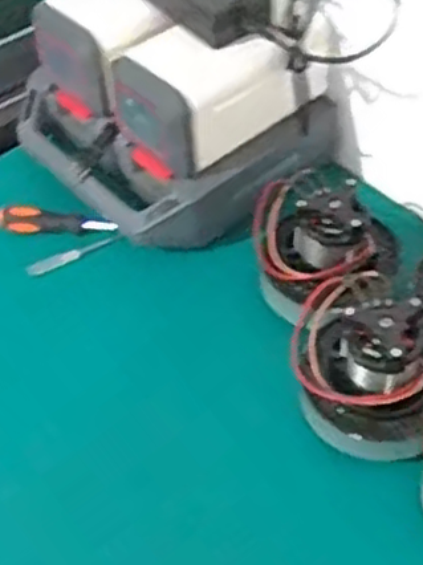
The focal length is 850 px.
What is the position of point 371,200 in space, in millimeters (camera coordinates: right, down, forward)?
(165, -84, 882)

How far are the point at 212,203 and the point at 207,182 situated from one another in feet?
0.083

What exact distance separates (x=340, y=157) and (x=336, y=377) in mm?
294

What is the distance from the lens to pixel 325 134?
0.896 metres

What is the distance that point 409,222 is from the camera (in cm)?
88.0

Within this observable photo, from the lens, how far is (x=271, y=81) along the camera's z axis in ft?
2.584

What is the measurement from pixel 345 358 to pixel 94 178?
12.72 inches

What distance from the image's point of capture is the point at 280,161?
0.836m

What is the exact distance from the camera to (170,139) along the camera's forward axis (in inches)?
31.94

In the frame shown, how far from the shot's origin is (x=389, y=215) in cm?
87.6

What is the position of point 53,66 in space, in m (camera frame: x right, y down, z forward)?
(-0.168, -0.228, 0.901)

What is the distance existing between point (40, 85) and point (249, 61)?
0.264 metres

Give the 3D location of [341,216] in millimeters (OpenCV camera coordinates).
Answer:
(112, -56, 734)

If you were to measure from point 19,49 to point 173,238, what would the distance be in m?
0.309

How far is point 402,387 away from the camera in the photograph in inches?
25.92

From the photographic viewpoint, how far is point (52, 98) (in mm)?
927

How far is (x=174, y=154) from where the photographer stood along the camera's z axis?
0.818 metres
